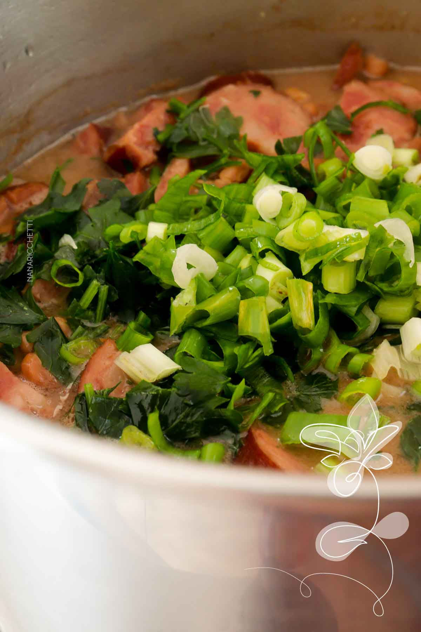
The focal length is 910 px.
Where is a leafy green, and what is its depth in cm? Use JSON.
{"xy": [200, 131], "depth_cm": 35.8}
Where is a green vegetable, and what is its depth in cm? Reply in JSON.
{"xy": [51, 349], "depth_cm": 29.2}
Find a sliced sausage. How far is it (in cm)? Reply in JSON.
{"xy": [261, 113], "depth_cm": 36.7}
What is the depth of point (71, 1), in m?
0.355
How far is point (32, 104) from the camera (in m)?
0.369
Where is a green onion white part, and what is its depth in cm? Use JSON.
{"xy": [146, 363], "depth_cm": 27.4}
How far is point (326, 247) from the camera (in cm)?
27.4
